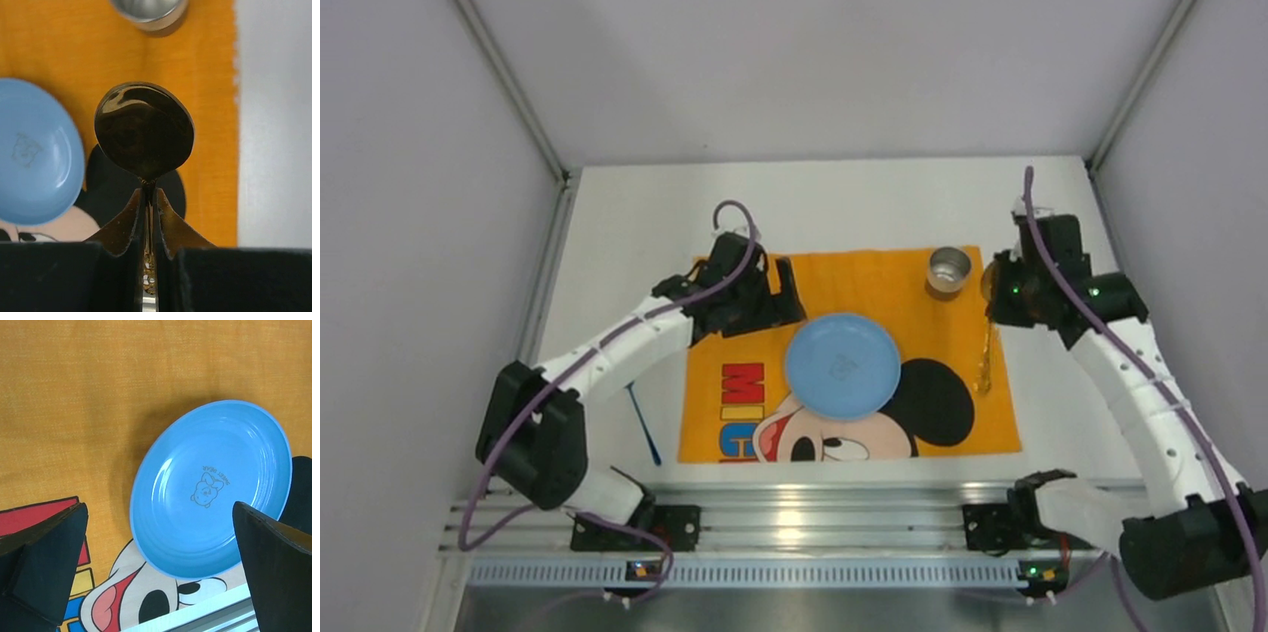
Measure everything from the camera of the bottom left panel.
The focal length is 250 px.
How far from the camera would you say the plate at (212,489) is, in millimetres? Estimated at 287 millimetres.
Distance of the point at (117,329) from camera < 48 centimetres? yes
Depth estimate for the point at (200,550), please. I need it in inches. 12.0 inches.
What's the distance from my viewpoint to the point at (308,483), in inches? The point at (308,483) sits about 14.0 inches away.
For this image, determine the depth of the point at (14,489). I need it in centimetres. 21.1 centimetres from the camera.
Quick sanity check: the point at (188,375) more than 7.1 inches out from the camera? yes
